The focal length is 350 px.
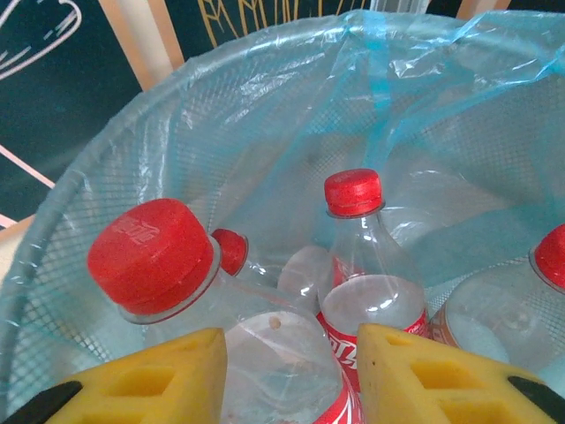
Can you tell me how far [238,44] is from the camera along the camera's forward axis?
0.525 ft

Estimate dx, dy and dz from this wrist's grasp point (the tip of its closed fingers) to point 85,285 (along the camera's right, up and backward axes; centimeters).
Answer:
(-7.5, 0.8, -3.6)

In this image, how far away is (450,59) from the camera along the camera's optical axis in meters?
0.16

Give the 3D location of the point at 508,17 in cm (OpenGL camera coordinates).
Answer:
(9.7, 8.5, -14.8)

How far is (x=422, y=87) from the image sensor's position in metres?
0.17

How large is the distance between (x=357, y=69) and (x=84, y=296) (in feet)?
0.52

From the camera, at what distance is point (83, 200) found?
0.430 feet

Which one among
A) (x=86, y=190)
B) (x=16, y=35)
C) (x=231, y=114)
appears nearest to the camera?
(x=86, y=190)

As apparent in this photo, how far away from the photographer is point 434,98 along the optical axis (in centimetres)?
17.6

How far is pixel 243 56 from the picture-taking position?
16.1 cm

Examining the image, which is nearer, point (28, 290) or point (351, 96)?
point (28, 290)

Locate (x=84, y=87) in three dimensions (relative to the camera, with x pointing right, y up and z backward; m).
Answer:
(-0.153, 0.100, -0.268)

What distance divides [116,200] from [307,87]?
107 mm

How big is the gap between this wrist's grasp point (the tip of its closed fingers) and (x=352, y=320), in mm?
99

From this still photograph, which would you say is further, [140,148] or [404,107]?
[404,107]

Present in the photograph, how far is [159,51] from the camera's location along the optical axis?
280mm

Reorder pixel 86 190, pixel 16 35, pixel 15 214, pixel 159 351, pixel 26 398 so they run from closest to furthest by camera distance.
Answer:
pixel 159 351
pixel 26 398
pixel 86 190
pixel 16 35
pixel 15 214

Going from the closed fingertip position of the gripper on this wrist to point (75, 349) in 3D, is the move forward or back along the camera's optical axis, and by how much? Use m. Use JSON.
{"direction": "forward", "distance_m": 0.031}

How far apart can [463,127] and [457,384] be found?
15.1cm

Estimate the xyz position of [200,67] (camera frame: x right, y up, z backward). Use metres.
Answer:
(-0.037, 0.067, -0.156)

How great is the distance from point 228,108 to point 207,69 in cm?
2.0

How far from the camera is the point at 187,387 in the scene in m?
0.06

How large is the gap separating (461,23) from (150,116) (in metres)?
0.14

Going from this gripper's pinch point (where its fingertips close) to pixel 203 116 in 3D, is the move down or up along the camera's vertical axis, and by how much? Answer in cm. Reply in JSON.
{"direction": "up", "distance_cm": 8.1}

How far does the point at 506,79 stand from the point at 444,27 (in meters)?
0.04

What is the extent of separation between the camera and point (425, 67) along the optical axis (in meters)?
0.17
